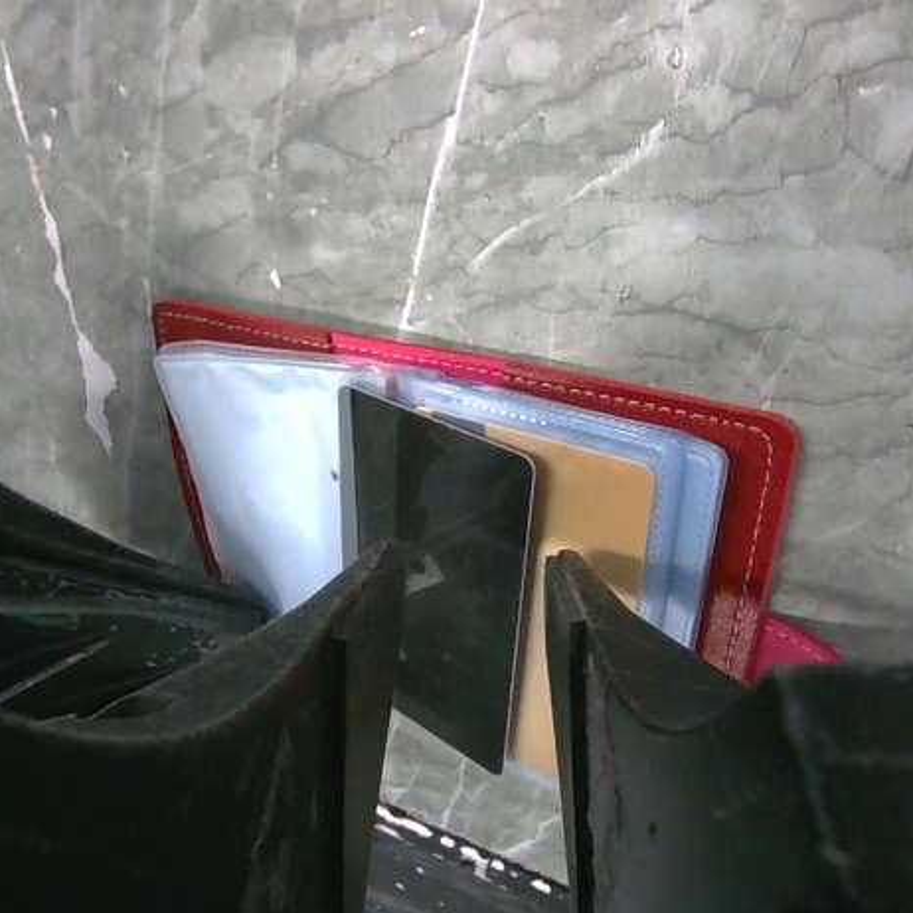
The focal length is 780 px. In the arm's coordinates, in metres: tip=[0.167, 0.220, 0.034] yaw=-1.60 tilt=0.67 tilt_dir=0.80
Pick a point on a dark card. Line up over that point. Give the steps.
Dark card: at (439, 574)
Going straight down, the gripper lands at: (517, 529)
Offset right in the image ≈ -0.021 m
Offset up in the image ≈ -0.018 m
Image right, in the arm's axes = (cos(yaw), sin(yaw)) = (cos(-1.60), sin(-1.60)) = (-0.029, -1.000)
Image up, in the arm's axes = (-sin(yaw), cos(yaw)) = (1.000, -0.029)
Move = offset right · image right + offset up · image up = -0.021 · (-0.029, -1.000) + (-0.018) · (1.000, -0.029) = (-0.017, 0.022) m
Goal = tip + move = (0.167, 0.220) + (-0.017, 0.022) = (0.150, 0.242) m
Length of the move = √((-0.017)² + 0.022²) = 0.028 m
Already lined up (within 0.02 m)? 0.028 ≥ 0.02, so no
